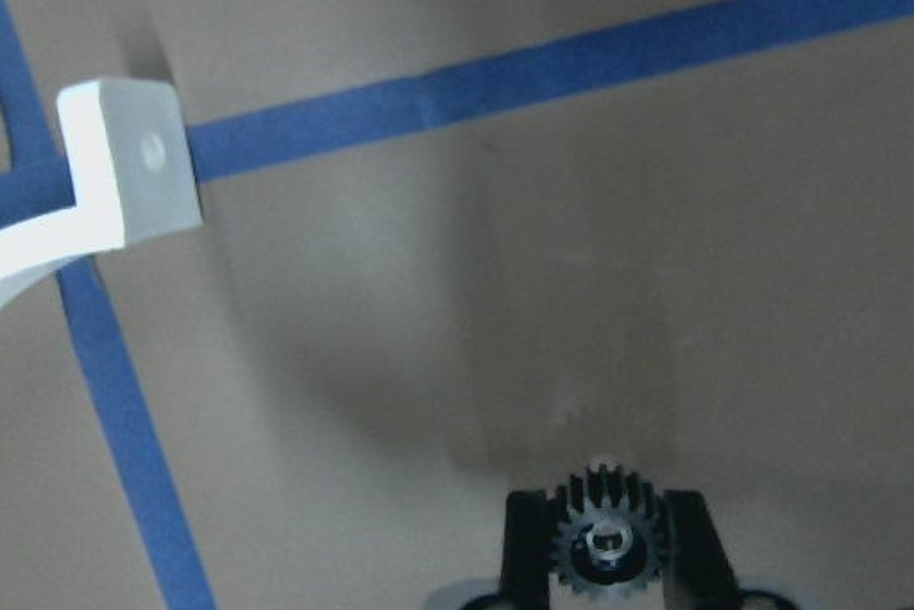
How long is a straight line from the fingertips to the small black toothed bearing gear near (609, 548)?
1.4 centimeters

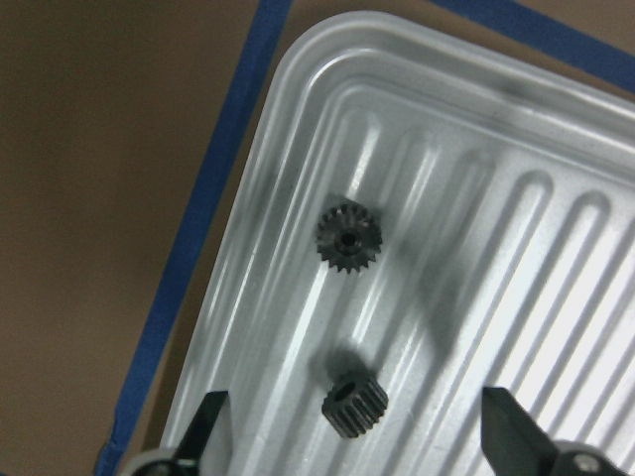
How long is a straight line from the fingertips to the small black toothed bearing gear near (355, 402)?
0.5 centimeters

